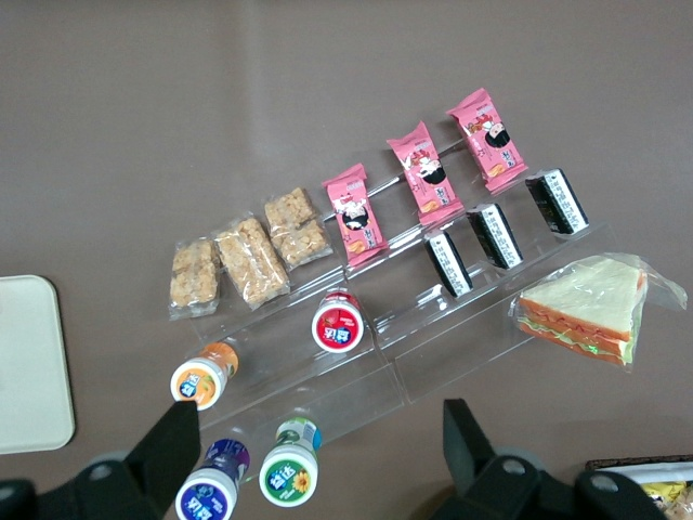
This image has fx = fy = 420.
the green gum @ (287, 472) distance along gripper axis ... 22 centimetres
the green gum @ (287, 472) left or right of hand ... Left
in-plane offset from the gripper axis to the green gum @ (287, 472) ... Left 5 centimetres and down 18 centimetres
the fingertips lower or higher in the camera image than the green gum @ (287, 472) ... Higher
